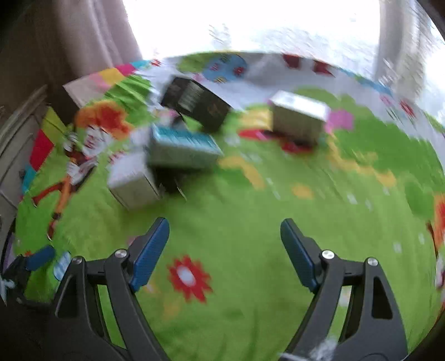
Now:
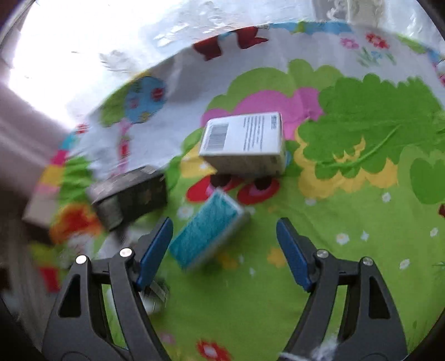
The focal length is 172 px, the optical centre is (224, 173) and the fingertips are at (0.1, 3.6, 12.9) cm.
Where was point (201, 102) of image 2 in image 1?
[269, 89]
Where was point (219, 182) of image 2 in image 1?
[268, 133]
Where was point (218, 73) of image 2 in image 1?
[290, 78]
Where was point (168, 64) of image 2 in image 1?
[258, 55]
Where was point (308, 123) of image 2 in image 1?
[341, 130]
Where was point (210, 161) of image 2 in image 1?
[273, 111]
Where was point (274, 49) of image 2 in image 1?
[334, 82]
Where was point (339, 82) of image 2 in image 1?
[370, 118]
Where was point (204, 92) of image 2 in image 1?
[275, 85]
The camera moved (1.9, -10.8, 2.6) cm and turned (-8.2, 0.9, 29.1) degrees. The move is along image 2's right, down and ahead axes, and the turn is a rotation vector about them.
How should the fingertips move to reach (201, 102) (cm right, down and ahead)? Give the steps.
Same point in image 1: (269, 89)
Lens distortion: too large to triangulate
Depth by eye ≈ 22.5 cm
Right of the camera ≈ -3.3 cm
Down from the camera ≈ -10.1 cm
From the fingertips = (right, down, depth) − fingertips = (-3.3, -10.1, 22.5) − (0.1, 3.6, 12.9) = (-3.4, -13.7, 9.6) cm
Would closing now pinch that exact spot? no
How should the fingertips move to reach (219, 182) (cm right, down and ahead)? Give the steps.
Same point in image 1: (268, 133)
Lens distortion: small
With the camera's turn undone = (268, 133) rotated by (8.2, -0.9, -29.1) degrees = (235, 90)
Shift in y = 90 − 182 = -92 px
Pixels from centre = 90 − 173 = -83 px
Depth = (focal length × move down − pixels from centre × move ahead) ÷ shift = (172 × (-10.8) − (-83) × 2.6) ÷ (-92) = (-1857.6 − (-215.8)) ÷ (-92) = -1641.8 ÷ (-92) = 17.8 cm
Right of the camera = (x − centre x) × depth ÷ focal length = (219 − 224) × 17.8 ÷ 172 = -0.5 cm
Down from the camera = (y − centre y) × depth ÷ focal length = (182 − 173) × 17.8 ÷ 172 = 0.9 cm
From the fingertips = (right, down, depth) − fingertips = (-0.5, 0.9, 17.8) − (0.1, 3.6, 12.9) = (-0.6, -2.7, 4.9) cm
Would closing now pinch that exact spot? no
